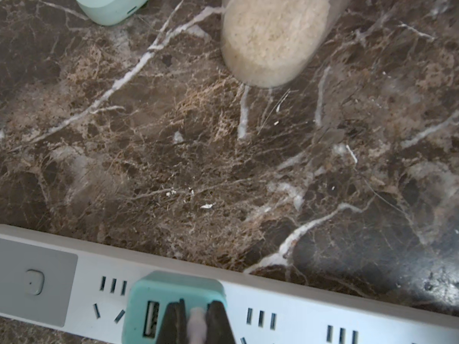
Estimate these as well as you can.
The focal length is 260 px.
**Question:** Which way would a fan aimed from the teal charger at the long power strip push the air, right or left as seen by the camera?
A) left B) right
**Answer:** B)

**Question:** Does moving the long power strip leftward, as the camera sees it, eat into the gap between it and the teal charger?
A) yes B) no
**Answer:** A)

